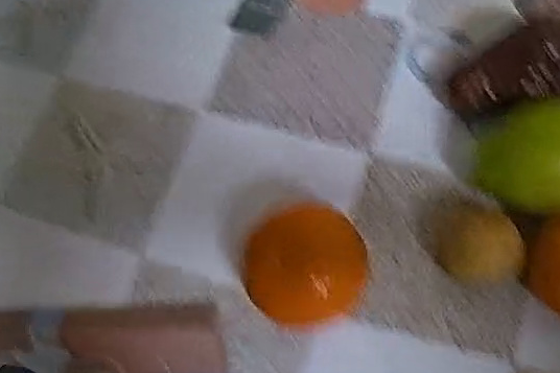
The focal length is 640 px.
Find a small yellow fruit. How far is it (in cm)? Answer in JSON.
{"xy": [482, 247], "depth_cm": 19.8}
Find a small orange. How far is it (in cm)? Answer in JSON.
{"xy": [307, 256], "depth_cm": 18.7}
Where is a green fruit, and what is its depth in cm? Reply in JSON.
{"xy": [557, 152], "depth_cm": 19.7}
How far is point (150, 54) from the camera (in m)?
0.26
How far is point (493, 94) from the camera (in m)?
0.23
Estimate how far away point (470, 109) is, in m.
0.23
